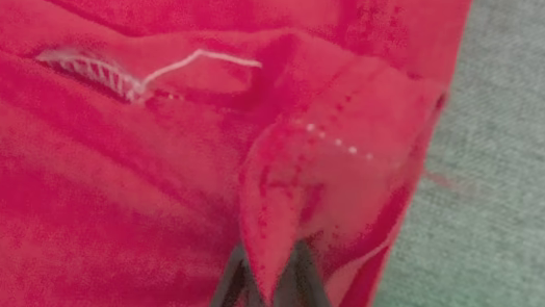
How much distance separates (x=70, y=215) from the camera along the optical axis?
0.320ft

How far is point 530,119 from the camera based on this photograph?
11.3 centimetres

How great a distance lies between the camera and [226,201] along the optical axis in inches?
3.86

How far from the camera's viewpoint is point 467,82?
114 millimetres

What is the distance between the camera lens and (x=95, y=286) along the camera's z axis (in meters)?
0.096

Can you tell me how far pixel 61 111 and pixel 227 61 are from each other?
3.4cm

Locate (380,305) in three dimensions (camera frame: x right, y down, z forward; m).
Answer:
(0.021, 0.030, 0.102)

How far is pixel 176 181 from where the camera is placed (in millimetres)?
98

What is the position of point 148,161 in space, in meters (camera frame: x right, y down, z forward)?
(-0.024, 0.002, 0.099)

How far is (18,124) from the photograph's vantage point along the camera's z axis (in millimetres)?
99

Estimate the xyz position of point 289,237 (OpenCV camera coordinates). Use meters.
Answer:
(0.003, 0.015, 0.088)

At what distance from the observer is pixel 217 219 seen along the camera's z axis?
97 millimetres

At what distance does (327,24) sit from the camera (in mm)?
109

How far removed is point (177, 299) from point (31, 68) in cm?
5.4

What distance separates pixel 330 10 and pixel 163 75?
0.038 metres

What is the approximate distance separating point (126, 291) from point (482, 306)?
70mm

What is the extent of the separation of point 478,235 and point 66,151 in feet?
0.276
